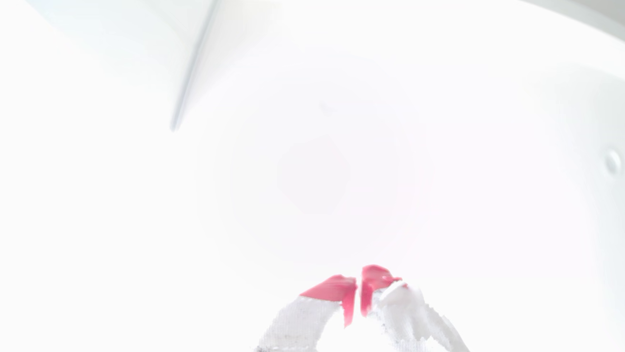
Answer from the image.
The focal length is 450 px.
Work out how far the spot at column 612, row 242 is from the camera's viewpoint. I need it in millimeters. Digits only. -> 182
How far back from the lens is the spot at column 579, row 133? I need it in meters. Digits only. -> 0.187
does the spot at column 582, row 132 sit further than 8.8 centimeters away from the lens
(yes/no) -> yes
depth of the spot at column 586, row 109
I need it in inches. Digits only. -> 7.4
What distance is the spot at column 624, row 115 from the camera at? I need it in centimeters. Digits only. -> 18.5
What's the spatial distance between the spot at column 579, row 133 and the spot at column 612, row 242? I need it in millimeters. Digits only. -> 63
